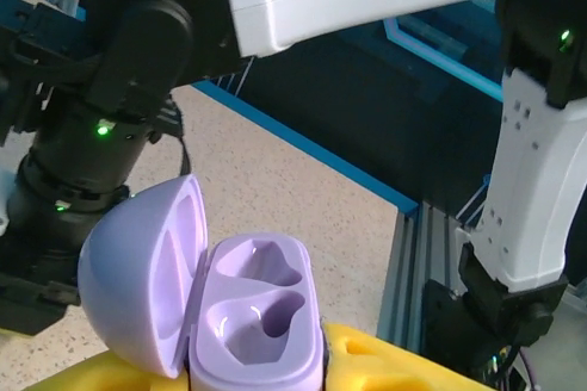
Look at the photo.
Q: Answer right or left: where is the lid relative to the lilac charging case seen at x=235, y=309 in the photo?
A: Left.
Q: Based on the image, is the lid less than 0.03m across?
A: Yes.
